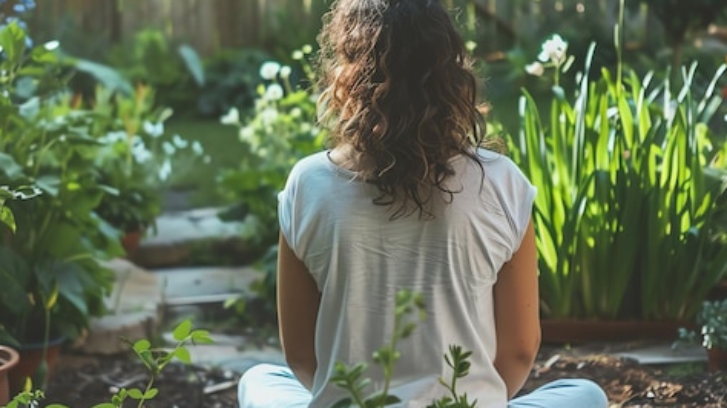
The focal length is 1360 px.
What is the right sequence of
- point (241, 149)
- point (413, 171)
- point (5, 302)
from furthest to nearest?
point (241, 149) → point (5, 302) → point (413, 171)

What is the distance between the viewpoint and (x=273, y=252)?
4747mm

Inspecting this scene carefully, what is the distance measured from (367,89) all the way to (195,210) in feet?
15.7

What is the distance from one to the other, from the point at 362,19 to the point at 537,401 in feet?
2.70

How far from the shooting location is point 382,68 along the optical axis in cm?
223

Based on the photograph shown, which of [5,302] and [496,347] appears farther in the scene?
[5,302]

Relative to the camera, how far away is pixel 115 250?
14.6ft

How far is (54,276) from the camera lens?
387 centimetres

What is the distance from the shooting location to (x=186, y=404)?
3904 millimetres

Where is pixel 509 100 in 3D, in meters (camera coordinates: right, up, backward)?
(1.10, 0.78, -10.19)

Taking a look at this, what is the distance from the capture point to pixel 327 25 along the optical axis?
2.48 metres

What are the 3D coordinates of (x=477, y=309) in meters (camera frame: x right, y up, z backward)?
(0.19, -0.18, -2.28)

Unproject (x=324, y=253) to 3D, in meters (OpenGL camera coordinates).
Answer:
(-0.07, -0.08, -2.27)

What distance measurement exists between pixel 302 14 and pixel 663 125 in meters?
8.29

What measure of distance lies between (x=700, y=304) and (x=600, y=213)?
41 cm

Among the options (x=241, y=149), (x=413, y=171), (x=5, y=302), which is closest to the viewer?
(x=413, y=171)

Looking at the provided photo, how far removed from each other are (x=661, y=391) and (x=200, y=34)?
361 inches

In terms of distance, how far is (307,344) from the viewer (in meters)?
2.44

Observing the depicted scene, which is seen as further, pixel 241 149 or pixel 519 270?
pixel 241 149

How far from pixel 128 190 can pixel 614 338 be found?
2.27 metres

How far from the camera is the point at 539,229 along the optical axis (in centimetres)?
409

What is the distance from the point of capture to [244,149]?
338 inches
